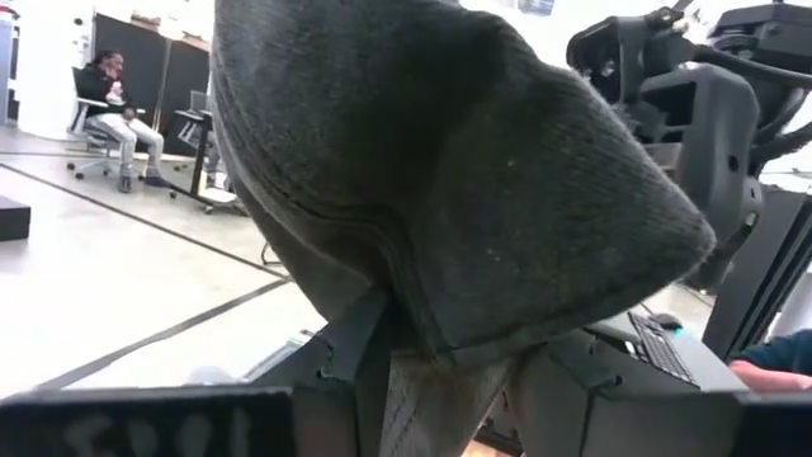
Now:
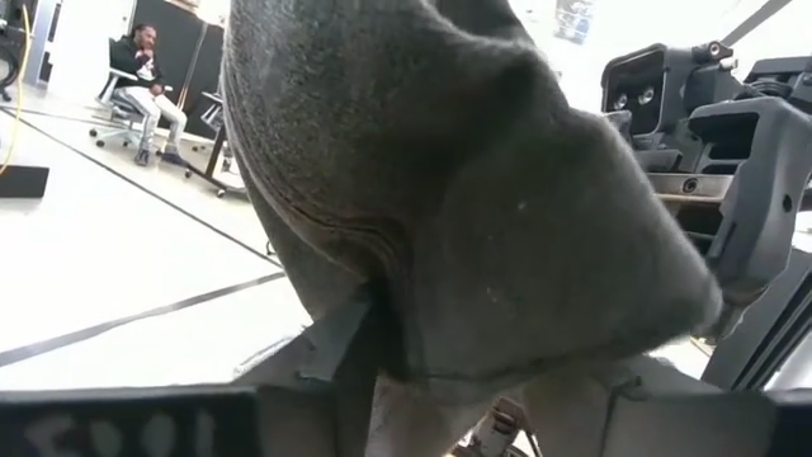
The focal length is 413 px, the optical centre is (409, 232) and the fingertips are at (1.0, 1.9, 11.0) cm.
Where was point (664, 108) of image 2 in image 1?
[624, 79]
